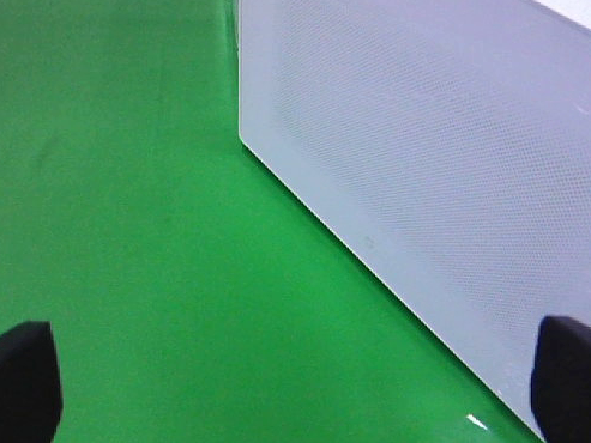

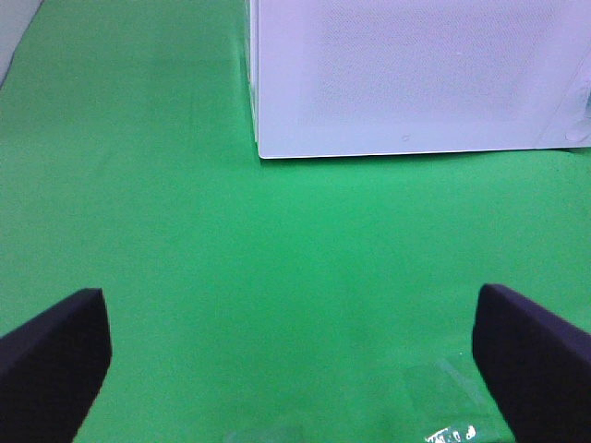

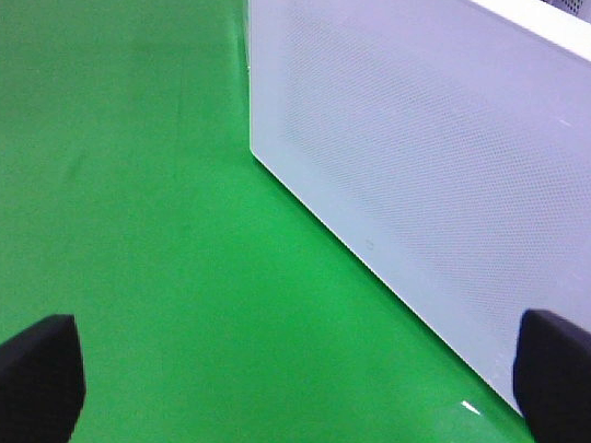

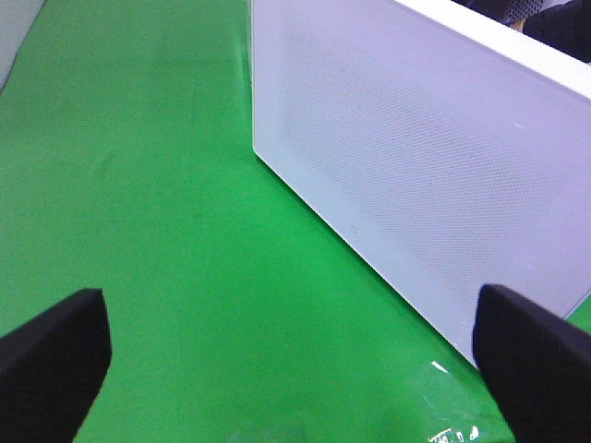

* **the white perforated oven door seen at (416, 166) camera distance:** 32 centimeters
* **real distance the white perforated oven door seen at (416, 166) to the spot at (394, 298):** 15 centimeters
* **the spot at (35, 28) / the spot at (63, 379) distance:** 78 centimeters
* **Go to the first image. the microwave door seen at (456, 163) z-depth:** 33 centimeters
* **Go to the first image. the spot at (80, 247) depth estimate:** 47 centimeters
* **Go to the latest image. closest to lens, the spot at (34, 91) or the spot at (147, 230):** the spot at (147, 230)
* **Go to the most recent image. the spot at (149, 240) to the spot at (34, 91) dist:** 31 centimeters
